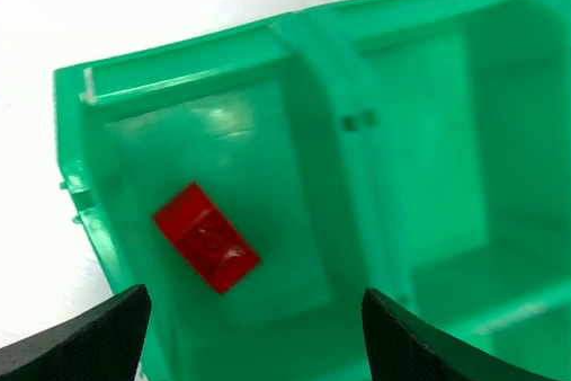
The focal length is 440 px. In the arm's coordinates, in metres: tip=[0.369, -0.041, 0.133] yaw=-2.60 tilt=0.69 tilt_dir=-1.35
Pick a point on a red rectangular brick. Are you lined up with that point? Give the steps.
Red rectangular brick: pixel (207, 237)
Where the gripper would land if lowered straight down: (215, 233)
Gap right in the image: about -0.005 m
Gap up in the image: about -0.002 m
Image right, in the arm's axes = (cos(yaw), sin(yaw)) = (cos(-2.60), sin(-2.60)) = (-0.857, -0.516)
Image up, in the arm's axes = (-sin(yaw), cos(yaw)) = (0.516, -0.857)
Move = gap right * image right + gap up * image up = -0.005 * (-0.857, -0.516) + (-0.002) * (0.516, -0.857) = (0.003, 0.004) m
Goal = tip + move = (0.369, -0.041) + (0.003, 0.004) = (0.372, -0.037) m
Length of the move = sqrt(0.003^2 + 0.004^2) = 0.005 m
Lined up (within 0.02 m)? 0.005 < 0.02, so yes
